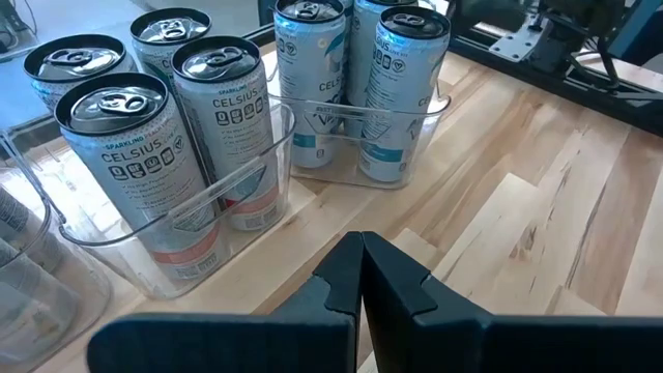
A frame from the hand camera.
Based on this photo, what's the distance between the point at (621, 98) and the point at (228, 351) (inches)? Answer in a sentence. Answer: The distance of the point at (621, 98) from the point at (228, 351) is about 22.9 inches.
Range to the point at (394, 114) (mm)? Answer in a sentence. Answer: The point at (394, 114) sits 283 millimeters from the camera.
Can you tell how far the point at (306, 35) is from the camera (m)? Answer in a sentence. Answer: Along the camera's viewing axis, the point at (306, 35) is 0.257 meters out.
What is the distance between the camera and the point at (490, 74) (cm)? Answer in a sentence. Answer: The point at (490, 74) appears at a camera distance of 51.5 centimeters.
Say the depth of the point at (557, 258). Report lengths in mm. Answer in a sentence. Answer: The distance from the camera to the point at (557, 258) is 308 millimeters.
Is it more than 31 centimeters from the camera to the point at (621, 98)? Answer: yes
